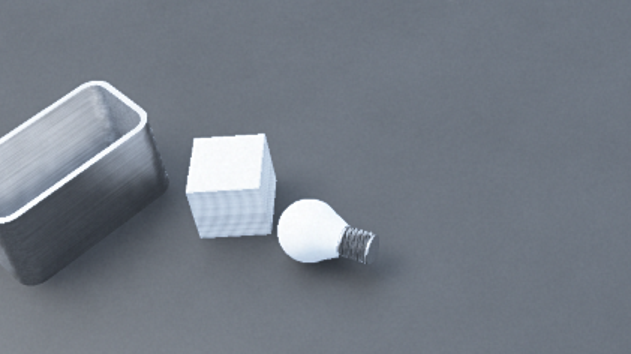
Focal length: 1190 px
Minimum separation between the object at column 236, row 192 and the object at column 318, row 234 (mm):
9
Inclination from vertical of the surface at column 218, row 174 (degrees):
90
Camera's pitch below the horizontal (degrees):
47
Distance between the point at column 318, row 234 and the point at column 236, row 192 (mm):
42
